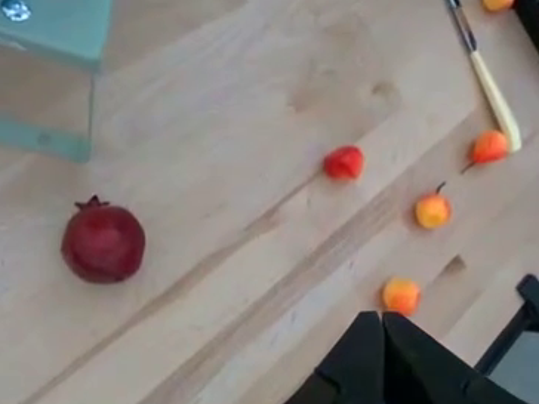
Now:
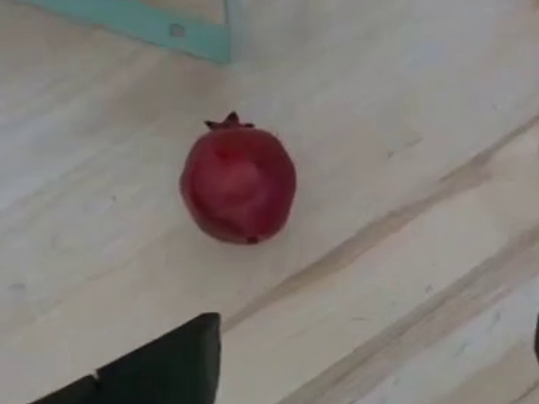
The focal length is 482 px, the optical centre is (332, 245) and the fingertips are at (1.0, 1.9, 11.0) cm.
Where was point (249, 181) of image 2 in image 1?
[113, 240]
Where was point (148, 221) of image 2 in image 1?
[34, 275]
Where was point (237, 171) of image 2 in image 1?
[103, 234]
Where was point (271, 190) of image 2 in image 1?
[129, 244]
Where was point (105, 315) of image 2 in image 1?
[3, 351]
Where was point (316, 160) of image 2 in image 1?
[157, 221]
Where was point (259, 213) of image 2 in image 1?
[122, 261]
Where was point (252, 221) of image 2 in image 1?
[117, 266]
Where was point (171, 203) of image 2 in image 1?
[52, 260]
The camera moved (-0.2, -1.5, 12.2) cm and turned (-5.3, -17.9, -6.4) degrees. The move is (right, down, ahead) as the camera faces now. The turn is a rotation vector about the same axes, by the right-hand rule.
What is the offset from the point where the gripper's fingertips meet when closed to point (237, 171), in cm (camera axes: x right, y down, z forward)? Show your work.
In image 1: (103, 234)
Lens distortion: small
Without the rotation = (103, 234) rotated by (5.3, 17.9, 6.4) degrees = (272, 176)
Disparity in x = 272 - 237 = 35 px
Pixels from centre = 272 - 332 = -60 px
Depth = (focal length * move right - pixels from centre * move ahead) / disparity = (482 * (-0.2) - (-60) * 12.2) / 35 = (-96.4 - (-732)) / 35 = 635.6 / 35 = 18.2 cm
Right of the camera = (x - centre x) * depth / focal length = (237 - 332) * 18.2 / 482 = -3.6 cm
Down from the camera = (y - centre y) * depth / focal length = (171 - 245) * 18.2 / 482 = -2.8 cm
From the fingertips = (right, down, depth) - fingertips = (-3.6, -2.8, 18.2) - (1.0, 1.9, 11.0) = (-4.6, -4.7, 7.2) cm
If I closed now, would that point be between the fingertips? no
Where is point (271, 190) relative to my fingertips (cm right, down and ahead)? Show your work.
In image 1: (129, 244)
Lens distortion: small, but the point shifts too little to triangulate reliably
Estimated depth: about 19.1 cm
Right of the camera = (x - centre x) * depth / focal length = (271 - 332) * 19.1 / 482 = -2.4 cm
Down from the camera = (y - centre y) * depth / focal length = (190 - 245) * 19.1 / 482 = -2.2 cm
From the fingertips = (right, down, depth) - fingertips = (-2.4, -2.2, 19.1) - (1.0, 1.9, 11.0) = (-3.4, -4.1, 8.1) cm
If I closed now, would that point be between the fingertips? no
